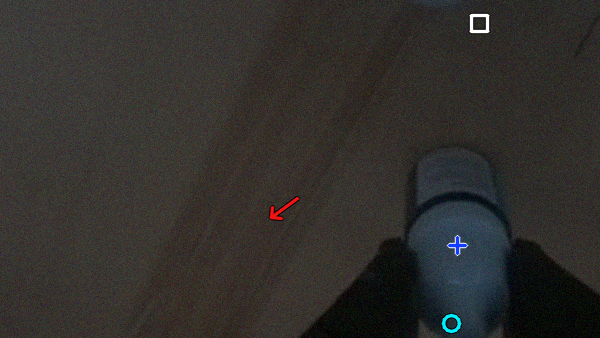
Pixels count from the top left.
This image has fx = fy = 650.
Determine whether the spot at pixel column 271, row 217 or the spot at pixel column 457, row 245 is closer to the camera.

spot at pixel column 457, row 245

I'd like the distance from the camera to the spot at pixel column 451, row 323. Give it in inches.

3.6

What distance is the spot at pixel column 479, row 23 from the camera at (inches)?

4.5

